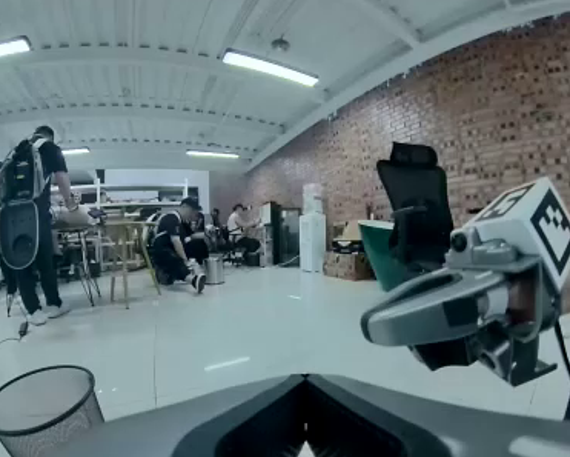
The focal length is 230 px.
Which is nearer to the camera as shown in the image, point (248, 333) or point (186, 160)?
point (248, 333)

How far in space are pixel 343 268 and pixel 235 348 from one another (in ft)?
6.162

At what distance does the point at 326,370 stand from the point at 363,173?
2.663 meters

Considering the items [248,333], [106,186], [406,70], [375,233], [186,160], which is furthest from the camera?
[186,160]

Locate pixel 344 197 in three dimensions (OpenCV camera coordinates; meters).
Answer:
(0.840, -0.450, 3.234)

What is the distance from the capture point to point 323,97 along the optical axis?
3567 millimetres

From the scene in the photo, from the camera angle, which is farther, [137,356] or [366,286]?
[366,286]

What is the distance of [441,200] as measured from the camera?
1291 millimetres

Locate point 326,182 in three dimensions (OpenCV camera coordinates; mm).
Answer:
(637, -731, 3599)

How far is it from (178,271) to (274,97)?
10.553ft

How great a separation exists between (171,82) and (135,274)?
10.334 ft

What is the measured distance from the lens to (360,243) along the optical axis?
246.4cm

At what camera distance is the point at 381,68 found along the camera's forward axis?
8.671 feet

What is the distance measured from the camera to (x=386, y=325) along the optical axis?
0.139 metres

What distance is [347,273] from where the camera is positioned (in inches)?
100.40

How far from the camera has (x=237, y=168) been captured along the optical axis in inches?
248.75

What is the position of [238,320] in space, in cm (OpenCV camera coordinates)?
(-30.0, 57.4, 138.0)

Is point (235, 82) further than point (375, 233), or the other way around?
point (235, 82)

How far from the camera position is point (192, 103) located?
3859 mm

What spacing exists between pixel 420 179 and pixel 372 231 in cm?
75.9

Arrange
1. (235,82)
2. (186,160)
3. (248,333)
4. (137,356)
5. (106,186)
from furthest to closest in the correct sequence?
(186,160)
(106,186)
(235,82)
(248,333)
(137,356)

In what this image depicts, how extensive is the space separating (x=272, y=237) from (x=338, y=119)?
7.631 feet

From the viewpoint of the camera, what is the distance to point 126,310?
1620 mm
